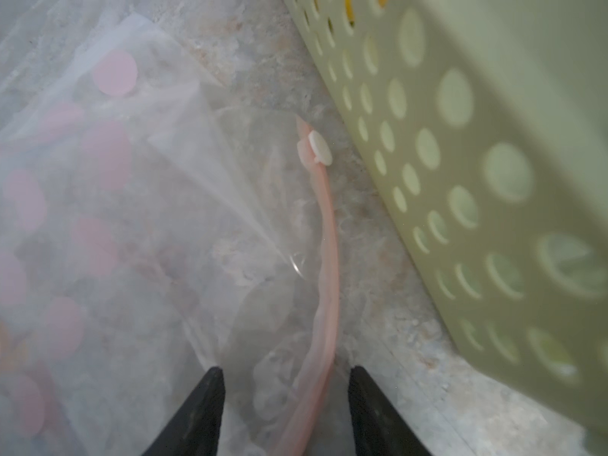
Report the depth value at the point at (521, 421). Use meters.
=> 0.095 meters
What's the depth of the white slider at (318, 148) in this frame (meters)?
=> 0.128 meters
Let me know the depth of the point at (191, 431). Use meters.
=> 0.061 meters
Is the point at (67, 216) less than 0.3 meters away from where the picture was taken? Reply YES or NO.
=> YES
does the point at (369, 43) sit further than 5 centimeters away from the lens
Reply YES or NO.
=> YES
